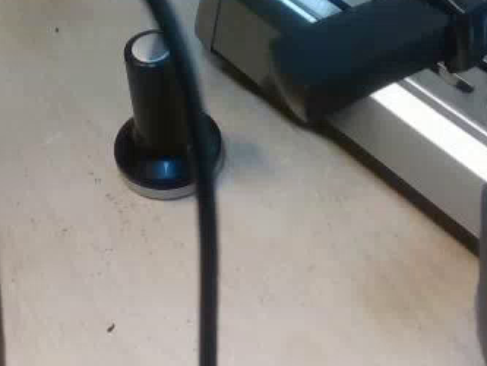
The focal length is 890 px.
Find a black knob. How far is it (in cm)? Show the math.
Position in the image: (149, 148)
Edges: (136, 35), (158, 198)
Size in the image = sqrt((158 - 136)^2 + (198 - 35)^2) = 164 px
Physical size ≈ 7.5 cm
Distance from the camera = focal length * physical size / size in the image = 890 * 7.5 / 164 = 40.7 cm
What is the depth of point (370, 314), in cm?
35.2
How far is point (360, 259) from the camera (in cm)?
37.1
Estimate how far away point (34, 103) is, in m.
0.45
